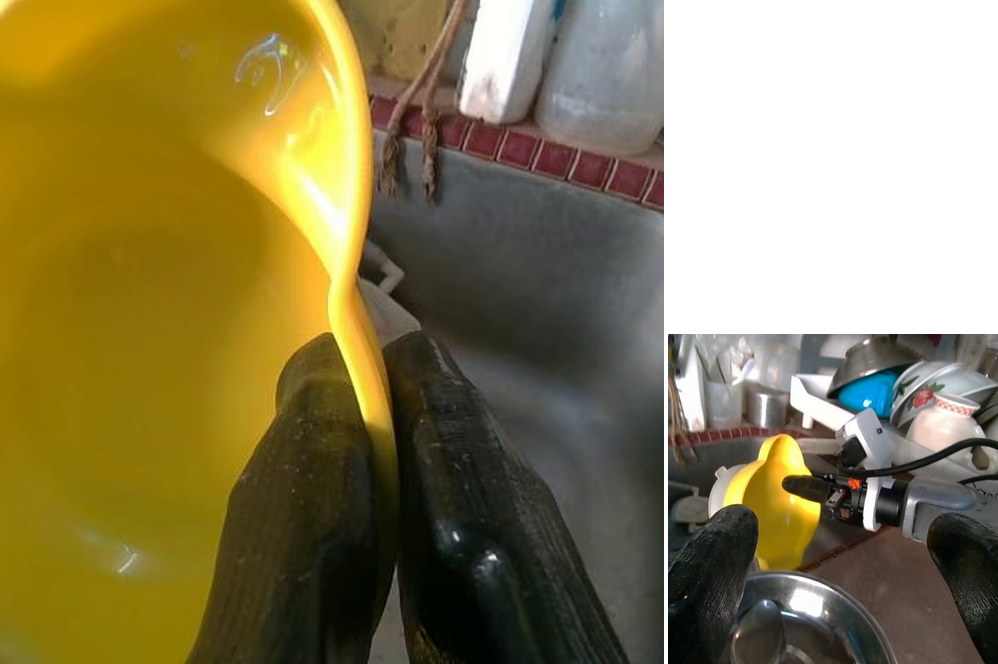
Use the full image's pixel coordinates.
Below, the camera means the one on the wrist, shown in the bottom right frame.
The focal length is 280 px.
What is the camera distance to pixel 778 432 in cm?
56.2

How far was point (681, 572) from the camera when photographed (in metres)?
0.06

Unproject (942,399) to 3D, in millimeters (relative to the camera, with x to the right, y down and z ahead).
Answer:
(146, -133, 370)

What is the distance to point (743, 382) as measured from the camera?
1.645 feet

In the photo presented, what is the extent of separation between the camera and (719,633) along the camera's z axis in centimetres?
7.0

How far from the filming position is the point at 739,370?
0.47m

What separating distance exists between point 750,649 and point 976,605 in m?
0.17

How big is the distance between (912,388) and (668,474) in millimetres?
440

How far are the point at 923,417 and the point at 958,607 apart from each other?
13.71 inches

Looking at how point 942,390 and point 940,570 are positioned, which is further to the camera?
point 942,390

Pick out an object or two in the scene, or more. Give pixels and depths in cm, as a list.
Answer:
- spoon (761, 633): 19.8 cm

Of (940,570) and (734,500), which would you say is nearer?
(940,570)

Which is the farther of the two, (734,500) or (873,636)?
(734,500)

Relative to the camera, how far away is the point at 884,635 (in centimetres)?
19.7

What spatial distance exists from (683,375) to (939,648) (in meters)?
0.49

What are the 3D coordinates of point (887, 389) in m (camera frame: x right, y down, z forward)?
(0.108, -0.218, 0.547)

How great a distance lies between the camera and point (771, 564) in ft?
0.96

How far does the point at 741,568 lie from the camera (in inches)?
3.32
